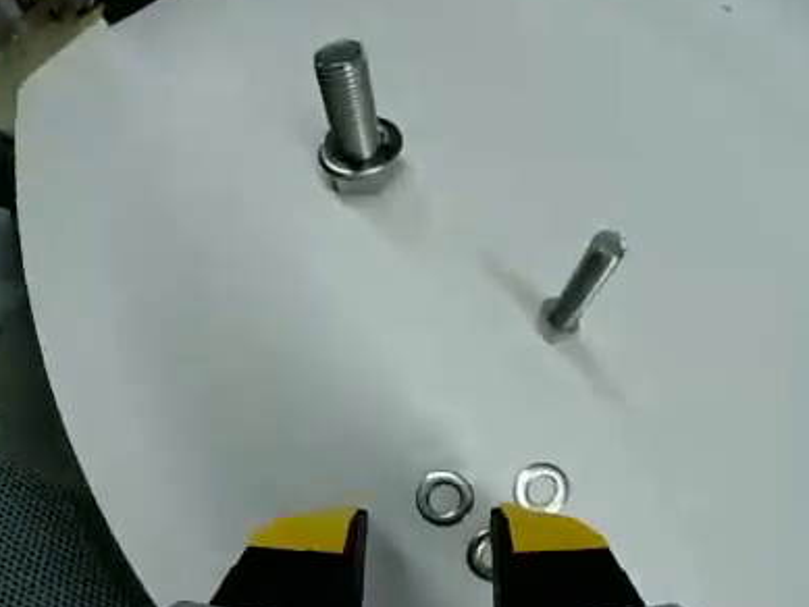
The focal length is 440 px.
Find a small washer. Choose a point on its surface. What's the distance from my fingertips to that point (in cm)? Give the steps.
Where the fingertips would meet: at (446, 496), depth ≈ 12.8 cm
Small washer: at (444, 479), depth ≈ 14.3 cm
Forward = object depth - fingertip depth = 14.3 - 12.8 = 1.5 cm
Right of the fingertips ≈ 0.0 cm
Down from the fingertips ≈ 0.0 cm
Straight-line distance = √(forward² + right² + down²) = √(1.5² + 0.0² + 0.0²) = 1.5 cm
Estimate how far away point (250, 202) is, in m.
0.19
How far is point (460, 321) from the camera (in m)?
0.16
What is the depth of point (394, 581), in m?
0.13
